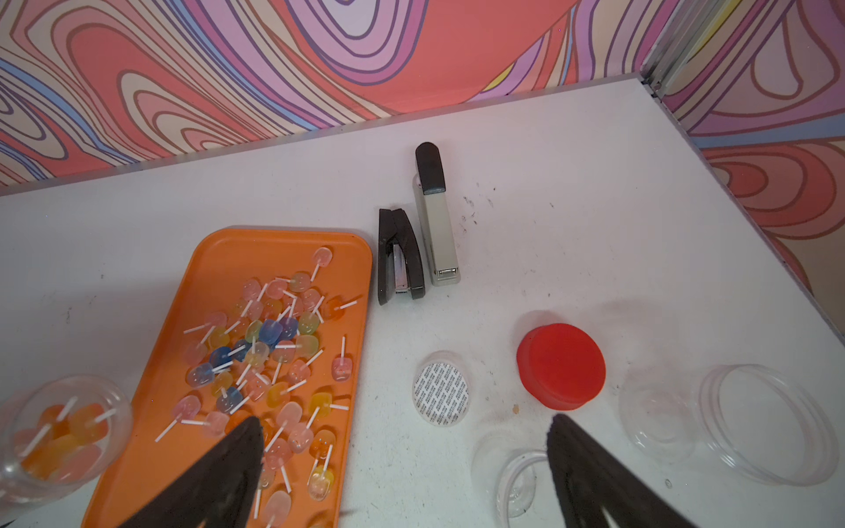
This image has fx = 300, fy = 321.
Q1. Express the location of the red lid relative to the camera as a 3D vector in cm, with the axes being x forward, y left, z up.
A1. (26.1, -13.5, -8.4)

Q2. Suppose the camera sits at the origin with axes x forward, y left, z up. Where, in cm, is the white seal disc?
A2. (28.8, -3.3, -11.2)

